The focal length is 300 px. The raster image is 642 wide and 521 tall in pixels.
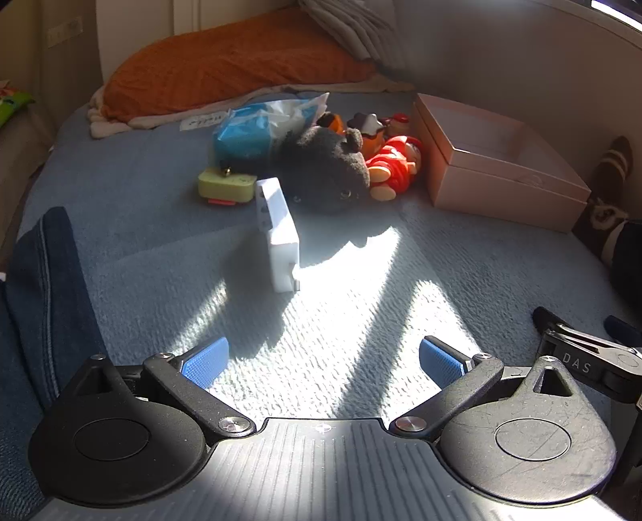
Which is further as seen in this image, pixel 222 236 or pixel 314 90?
pixel 314 90

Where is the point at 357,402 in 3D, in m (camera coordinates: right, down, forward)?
(0.020, 0.075, 0.152)

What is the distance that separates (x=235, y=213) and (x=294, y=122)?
10.3 cm

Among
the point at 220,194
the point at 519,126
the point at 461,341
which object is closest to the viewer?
the point at 461,341

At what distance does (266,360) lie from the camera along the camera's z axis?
16.4 centimetres

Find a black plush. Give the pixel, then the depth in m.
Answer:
[325,172], 0.241 m

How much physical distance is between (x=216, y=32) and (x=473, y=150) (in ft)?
2.16

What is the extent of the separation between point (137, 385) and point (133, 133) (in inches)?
18.62

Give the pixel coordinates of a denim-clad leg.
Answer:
(44, 281)

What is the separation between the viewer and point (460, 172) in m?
0.25

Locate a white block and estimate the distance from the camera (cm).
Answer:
[279, 233], 18.1 cm

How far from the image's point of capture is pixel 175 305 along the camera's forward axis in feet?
0.59

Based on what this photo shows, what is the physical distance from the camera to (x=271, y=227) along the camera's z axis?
0.626 feet

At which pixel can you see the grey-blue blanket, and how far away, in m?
(141, 200), 0.257 m

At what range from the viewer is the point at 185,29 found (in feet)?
1.82

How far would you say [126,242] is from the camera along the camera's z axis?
21.7 cm

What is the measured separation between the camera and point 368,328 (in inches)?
7.31

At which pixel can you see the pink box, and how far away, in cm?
(498, 164), 24.2 cm

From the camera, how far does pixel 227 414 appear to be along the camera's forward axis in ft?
0.21

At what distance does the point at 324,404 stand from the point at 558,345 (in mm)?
149

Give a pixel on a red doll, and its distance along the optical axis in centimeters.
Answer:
[395,164], 26.7 centimeters

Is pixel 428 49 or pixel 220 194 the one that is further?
pixel 428 49

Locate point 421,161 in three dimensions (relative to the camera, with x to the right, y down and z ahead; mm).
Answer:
(110, -113, 304)
